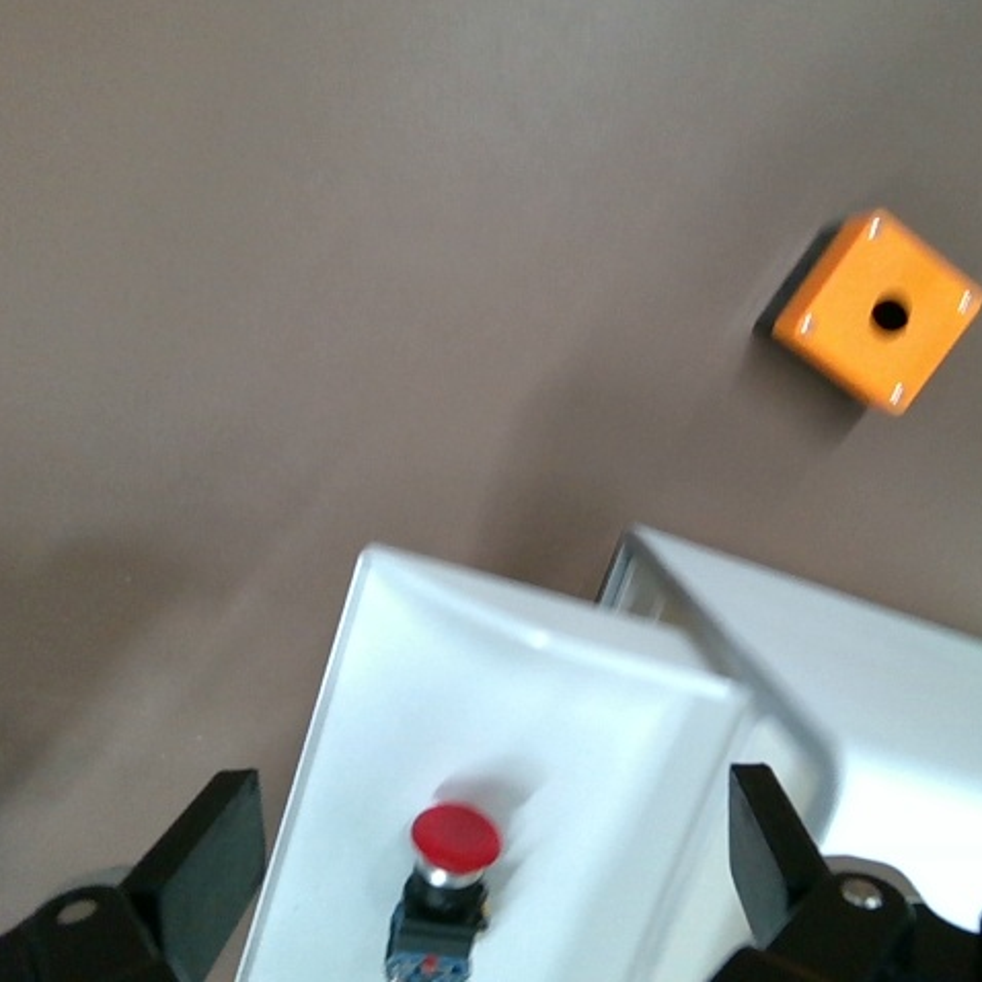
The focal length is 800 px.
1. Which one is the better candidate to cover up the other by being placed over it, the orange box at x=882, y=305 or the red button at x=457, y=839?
the orange box
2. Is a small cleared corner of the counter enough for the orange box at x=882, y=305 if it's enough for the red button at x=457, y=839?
no
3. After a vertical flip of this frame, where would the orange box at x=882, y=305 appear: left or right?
right
